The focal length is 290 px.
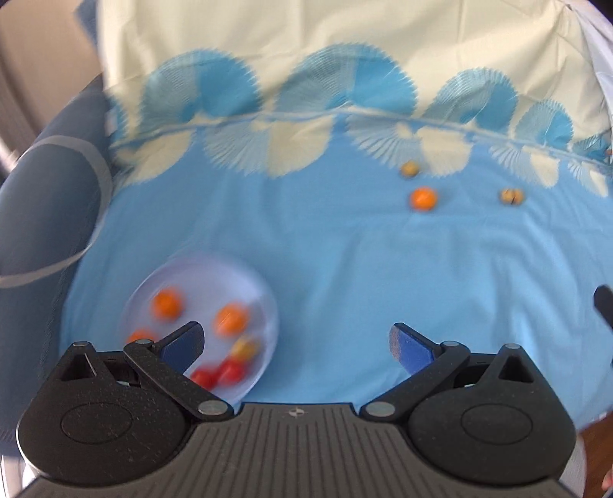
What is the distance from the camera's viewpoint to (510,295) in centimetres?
31.9

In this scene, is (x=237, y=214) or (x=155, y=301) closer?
(x=155, y=301)

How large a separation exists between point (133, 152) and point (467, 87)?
26.59 inches

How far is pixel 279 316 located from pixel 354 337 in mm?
91

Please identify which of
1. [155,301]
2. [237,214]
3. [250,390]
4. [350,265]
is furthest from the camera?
[237,214]

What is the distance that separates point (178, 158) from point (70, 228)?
242 mm

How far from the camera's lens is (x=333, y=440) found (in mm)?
50

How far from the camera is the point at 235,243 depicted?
1.250 ft

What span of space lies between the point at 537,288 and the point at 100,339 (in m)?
0.639

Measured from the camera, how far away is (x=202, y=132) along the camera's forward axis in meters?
0.510

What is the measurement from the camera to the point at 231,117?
0.499 m

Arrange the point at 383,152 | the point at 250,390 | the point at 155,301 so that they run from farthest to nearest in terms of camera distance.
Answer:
the point at 383,152 > the point at 155,301 > the point at 250,390

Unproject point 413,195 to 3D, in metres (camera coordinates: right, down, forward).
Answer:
(0.173, -0.093, 0.400)

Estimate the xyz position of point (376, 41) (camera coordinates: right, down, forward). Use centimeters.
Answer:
(14.1, -39.0, 39.2)

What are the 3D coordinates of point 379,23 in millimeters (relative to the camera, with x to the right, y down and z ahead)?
(145, -416, 365)

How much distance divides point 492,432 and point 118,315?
406 mm

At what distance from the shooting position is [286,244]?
38.2cm

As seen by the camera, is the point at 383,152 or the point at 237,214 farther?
the point at 383,152

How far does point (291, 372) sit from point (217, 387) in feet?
0.269

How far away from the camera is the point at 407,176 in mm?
435

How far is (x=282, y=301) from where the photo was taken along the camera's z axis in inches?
13.35

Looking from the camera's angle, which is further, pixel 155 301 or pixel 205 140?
pixel 205 140

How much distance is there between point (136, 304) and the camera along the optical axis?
1.042ft
